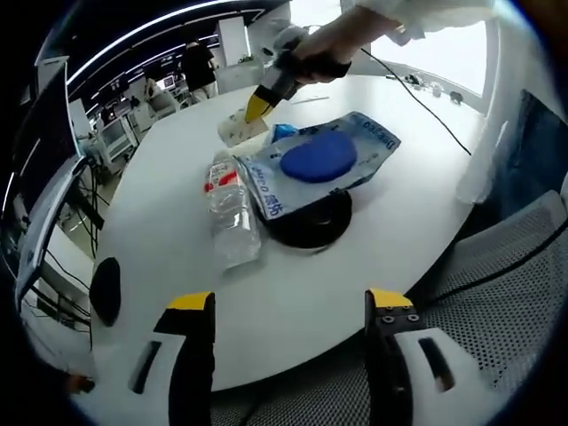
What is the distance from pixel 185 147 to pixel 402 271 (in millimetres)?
513

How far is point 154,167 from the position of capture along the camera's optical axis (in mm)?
374

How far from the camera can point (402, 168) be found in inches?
10.69

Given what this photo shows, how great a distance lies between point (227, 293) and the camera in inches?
6.51

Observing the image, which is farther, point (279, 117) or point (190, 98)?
point (190, 98)

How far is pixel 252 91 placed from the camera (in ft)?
2.602

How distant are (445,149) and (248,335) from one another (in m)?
0.513

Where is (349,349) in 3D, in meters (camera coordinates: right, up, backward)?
(0.049, -0.116, -0.120)

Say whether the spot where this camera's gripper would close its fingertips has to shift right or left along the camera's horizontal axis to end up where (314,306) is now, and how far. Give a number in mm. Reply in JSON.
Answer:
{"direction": "right", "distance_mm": 24}

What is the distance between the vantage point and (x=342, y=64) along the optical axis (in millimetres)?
213

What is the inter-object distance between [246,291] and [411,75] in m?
2.023

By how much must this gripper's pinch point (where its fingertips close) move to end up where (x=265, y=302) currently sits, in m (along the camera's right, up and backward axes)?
(-0.020, -0.034, -0.034)

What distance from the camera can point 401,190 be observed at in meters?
0.237

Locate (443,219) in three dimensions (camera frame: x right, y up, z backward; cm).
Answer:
(20.8, -1.2, -19.3)

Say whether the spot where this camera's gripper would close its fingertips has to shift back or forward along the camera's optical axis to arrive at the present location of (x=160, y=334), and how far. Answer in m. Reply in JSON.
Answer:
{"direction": "back", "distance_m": 0.068}

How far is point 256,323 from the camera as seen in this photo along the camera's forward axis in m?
0.144

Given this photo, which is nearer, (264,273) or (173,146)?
(264,273)

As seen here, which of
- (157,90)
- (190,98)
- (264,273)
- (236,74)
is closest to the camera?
(264,273)

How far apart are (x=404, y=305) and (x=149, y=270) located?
10.60 inches

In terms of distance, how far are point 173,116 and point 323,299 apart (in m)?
1.056

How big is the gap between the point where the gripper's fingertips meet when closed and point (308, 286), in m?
0.050

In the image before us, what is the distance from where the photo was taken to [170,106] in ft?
6.468

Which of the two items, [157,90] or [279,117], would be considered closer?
[279,117]

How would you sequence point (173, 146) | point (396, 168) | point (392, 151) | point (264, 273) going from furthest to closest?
point (173, 146), point (396, 168), point (392, 151), point (264, 273)

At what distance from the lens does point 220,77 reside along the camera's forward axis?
4.198ft

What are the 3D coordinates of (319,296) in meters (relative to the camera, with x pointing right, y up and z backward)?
(0.027, -0.079, -0.157)

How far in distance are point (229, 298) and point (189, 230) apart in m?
0.115
